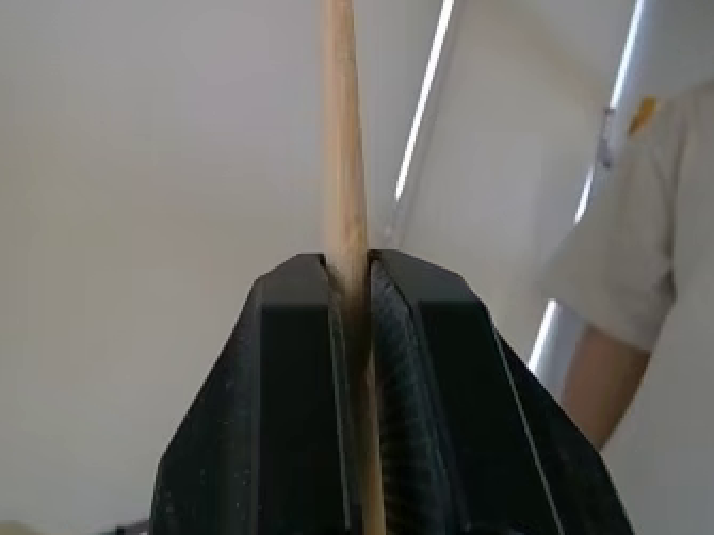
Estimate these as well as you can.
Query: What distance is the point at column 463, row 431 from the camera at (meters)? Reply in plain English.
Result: Roughly 0.067 m from the viewpoint.
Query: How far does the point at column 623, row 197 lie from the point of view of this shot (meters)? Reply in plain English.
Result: It's about 0.943 m away.
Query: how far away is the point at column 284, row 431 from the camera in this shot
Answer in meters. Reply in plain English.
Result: 0.065 m.
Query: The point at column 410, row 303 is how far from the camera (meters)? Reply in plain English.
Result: Depth: 0.079 m.
